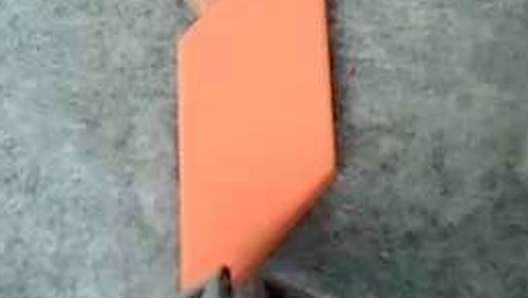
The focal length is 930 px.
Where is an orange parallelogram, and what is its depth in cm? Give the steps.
Position in the image: (259, 109)
Edges: (177, 106), (332, 103)
Apparent size = √((332 - 177)² + (106 - 103)²) = 155 px
Real size ≈ 2.4 cm
Distance from the camera = focal length · real size / apparent size = 930 · 2.4 / 155 = 14.4 cm
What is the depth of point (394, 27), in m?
0.151
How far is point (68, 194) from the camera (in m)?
0.149
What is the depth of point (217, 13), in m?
0.146
